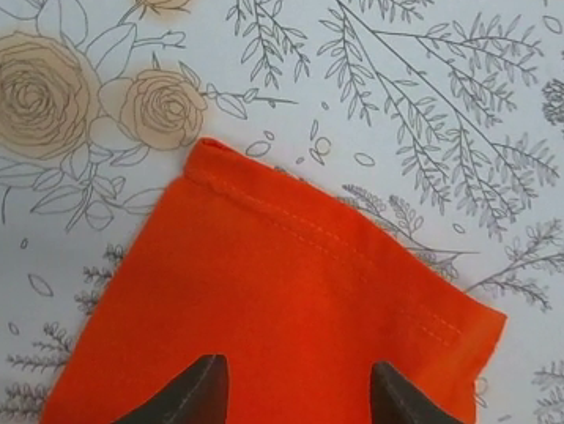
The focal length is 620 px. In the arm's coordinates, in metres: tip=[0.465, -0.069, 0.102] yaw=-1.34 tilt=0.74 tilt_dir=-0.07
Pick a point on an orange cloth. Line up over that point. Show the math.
Orange cloth: pixel (254, 268)
Spot straight below the gripper: (239, 310)
Offset right in the picture: about 0.005 m
Offset up in the picture: about 0.014 m
Picture right, in the arm's axes = (cos(yaw), sin(yaw)) = (cos(-1.34), sin(-1.34)) = (0.229, -0.973)
Picture up, in the arm's axes = (-sin(yaw), cos(yaw)) = (0.973, 0.229)
Move = offset right * picture right + offset up * picture up = 0.005 * (0.229, -0.973) + 0.014 * (0.973, 0.229) = (0.015, -0.002) m
New position = tip + move = (0.465, -0.069) + (0.015, -0.002) = (0.480, -0.071) m
Distance to move = sqrt(0.015^2 + (-0.002)^2) = 0.015 m
Lined up before moving (within 0.02 m)? 0.015 < 0.02, so yes
